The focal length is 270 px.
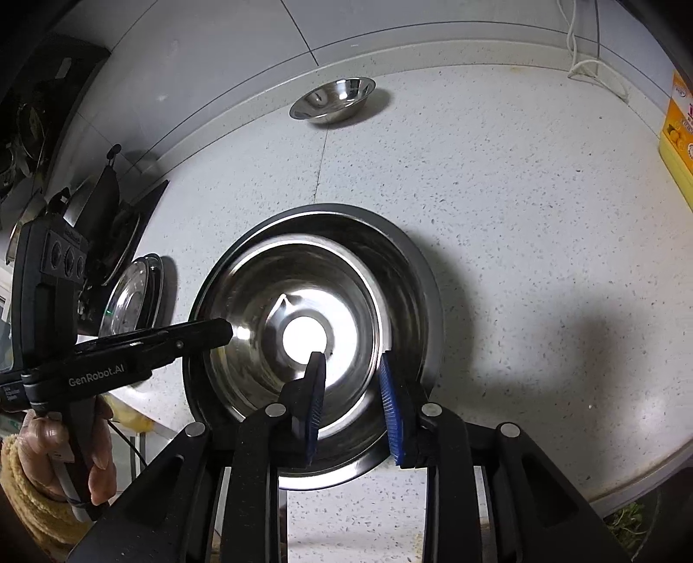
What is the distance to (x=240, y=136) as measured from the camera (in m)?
0.42

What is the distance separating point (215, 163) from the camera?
413 mm

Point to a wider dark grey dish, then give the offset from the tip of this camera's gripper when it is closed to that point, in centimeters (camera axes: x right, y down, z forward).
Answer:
[416,260], offset (3.5, -5.3, 0.6)

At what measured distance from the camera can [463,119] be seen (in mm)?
241

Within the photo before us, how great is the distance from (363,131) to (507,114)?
183 mm

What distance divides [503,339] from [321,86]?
0.41 metres

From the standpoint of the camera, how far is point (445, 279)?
17.9 cm

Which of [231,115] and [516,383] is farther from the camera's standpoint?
[231,115]

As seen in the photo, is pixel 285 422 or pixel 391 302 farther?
pixel 391 302

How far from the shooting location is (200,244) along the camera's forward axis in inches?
12.14

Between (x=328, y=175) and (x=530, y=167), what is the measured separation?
0.686 feet

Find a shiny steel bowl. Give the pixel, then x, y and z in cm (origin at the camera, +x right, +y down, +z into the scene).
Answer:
[269,282], at (-5.6, -0.7, 18.5)

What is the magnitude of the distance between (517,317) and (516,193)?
110 millimetres

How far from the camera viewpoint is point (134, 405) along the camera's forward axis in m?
0.25

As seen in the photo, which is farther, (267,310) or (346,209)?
(267,310)

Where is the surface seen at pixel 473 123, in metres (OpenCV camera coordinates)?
(0.142, -0.190, 0.232)

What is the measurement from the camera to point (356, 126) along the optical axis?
295mm

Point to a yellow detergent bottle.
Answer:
(678,143)

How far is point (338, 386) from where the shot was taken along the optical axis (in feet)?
0.50

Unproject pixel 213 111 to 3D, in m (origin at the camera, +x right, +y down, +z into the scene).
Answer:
(-0.284, -0.384, 0.418)
